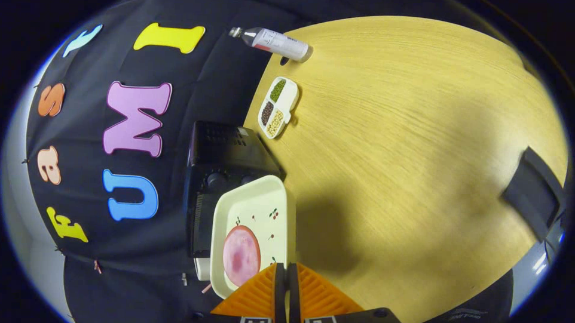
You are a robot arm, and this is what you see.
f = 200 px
Q1. How far apart are the white divided dish near (287,93) and the white bottle near (272,40) in real space, point to point, in m? Number only.
A1. 0.151

Q2. Which is nearer to us in this shot, the white bottle near (272,40) or the surface at (254,316)?
A2. surface at (254,316)

Q3. From the camera's viewpoint, is the black toaster oven near (222,162) closer in than the white divided dish near (287,93)? (yes/no)
A3. yes

Q4. In the actual world, the wooden tabletop near (410,162) is how far from the black toaster oven near (222,162), in m? Number only.
A4. 0.289

